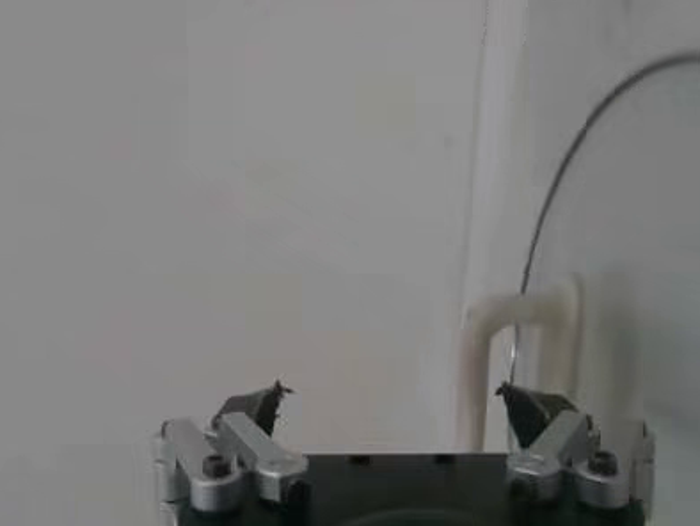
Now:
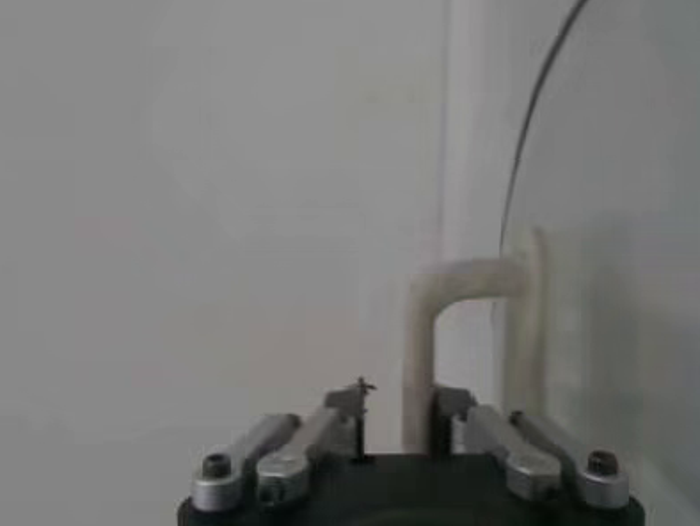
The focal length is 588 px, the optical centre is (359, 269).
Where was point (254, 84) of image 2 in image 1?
[301, 117]
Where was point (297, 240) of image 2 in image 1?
[333, 260]
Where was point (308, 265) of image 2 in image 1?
[341, 283]
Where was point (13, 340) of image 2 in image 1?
[71, 338]
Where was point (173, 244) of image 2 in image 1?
[220, 258]
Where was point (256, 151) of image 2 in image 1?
[300, 178]
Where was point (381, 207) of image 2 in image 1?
[411, 233]
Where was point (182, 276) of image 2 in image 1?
[226, 288]
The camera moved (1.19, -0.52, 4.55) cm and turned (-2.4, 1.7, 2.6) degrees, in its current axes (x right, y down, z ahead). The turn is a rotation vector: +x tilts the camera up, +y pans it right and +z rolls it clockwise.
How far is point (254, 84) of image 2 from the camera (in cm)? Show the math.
Same point in image 1: (301, 117)
Lens distortion: small
Without the rotation = (301, 117) rotated by (2.4, -1.7, -2.6) degrees = (275, 93)
Shift in x = 275 - 254 = 21 px
Pixels from centre = 275 - 359 = -84 px
Depth = (focal length · move right - pixels from centre · move ahead) / shift = (588 · 1.19 - (-84) · 4.55) / 21 = (699.72 - (-382.2)) / 21 = 1081.92 / 21 = 51.5 cm
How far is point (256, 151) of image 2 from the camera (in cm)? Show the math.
Same point in image 1: (300, 178)
Lens distortion: small
Without the rotation = (300, 178) rotated by (2.4, -1.7, -2.6) degrees = (277, 155)
Shift in x = 277 - 256 = 21 px
Pixels from centre = 277 - 359 = -82 px
Depth = (focal length · move right - pixels from centre · move ahead) / shift = (588 · 1.19 - (-82) · 4.55) / 21 = (699.72 - (-373.1)) / 21 = 1072.82 / 21 = 51.1 cm
